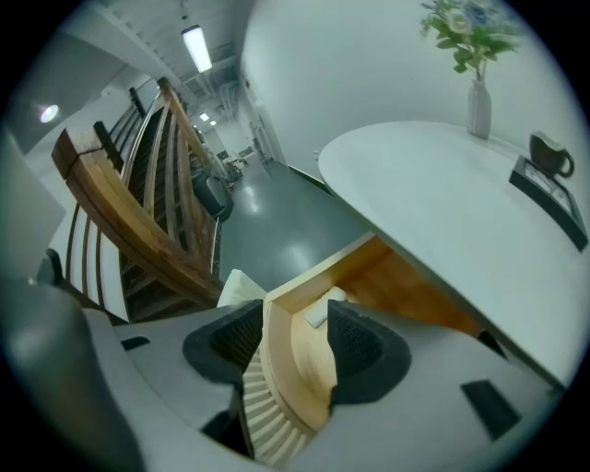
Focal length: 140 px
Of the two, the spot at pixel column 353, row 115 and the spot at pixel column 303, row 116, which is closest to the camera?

Looking at the spot at pixel column 353, row 115 and the spot at pixel column 303, row 116, what sits nearer the lens is the spot at pixel column 353, row 115.

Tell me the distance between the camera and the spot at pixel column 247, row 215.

Looking through the camera, the spot at pixel column 247, row 215 is about 165 centimeters away.

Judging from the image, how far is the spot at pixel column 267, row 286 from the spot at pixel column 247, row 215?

A straight line from the spot at pixel column 267, row 286 to the spot at pixel column 247, row 215 would be 103 centimeters long.

